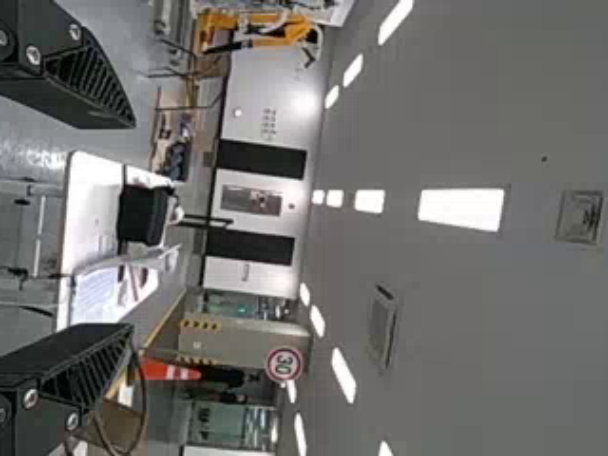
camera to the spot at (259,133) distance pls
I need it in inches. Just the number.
346.3
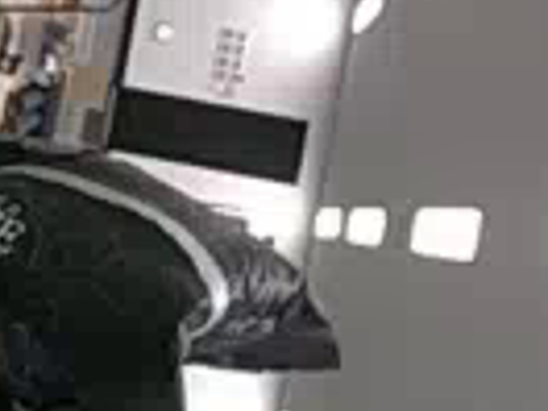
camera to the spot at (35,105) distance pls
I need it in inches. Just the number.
207.4
